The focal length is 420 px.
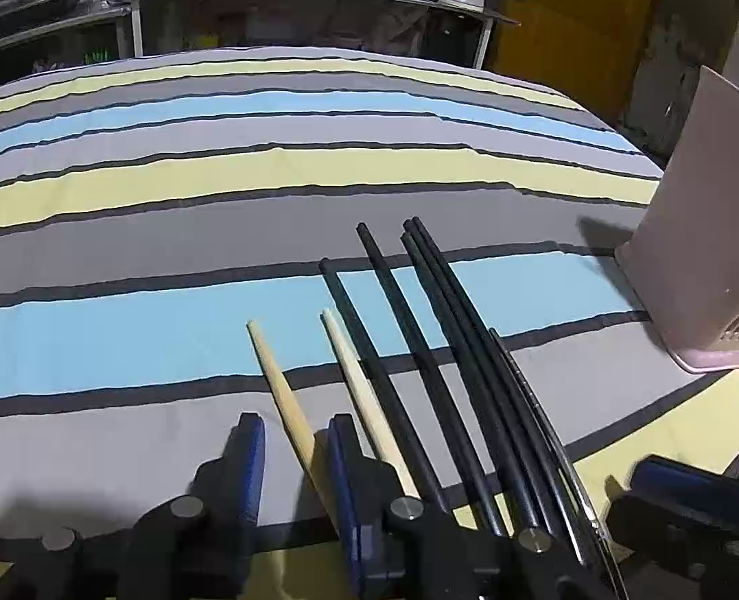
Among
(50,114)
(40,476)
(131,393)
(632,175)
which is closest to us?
(40,476)

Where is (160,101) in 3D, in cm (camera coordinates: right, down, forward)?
(-15.4, -15.7, 27.0)

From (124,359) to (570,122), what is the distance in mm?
497

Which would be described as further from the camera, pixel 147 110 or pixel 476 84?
pixel 476 84

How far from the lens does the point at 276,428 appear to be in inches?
4.92

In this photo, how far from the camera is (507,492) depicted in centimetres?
12.6

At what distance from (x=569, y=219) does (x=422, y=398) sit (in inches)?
7.12

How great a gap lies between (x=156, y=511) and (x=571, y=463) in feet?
0.45

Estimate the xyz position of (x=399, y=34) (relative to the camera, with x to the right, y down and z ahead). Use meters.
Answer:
(0.148, -0.957, 1.311)

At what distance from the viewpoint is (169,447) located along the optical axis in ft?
0.37

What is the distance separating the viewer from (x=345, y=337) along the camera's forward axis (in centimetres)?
15.5

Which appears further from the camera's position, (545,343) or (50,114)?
(50,114)

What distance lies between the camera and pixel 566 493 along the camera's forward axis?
12.6 centimetres

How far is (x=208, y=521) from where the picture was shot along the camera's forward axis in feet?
0.23

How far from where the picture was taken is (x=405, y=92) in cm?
34.8

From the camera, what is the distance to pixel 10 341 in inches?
4.64

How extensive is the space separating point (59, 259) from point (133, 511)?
0.12 meters

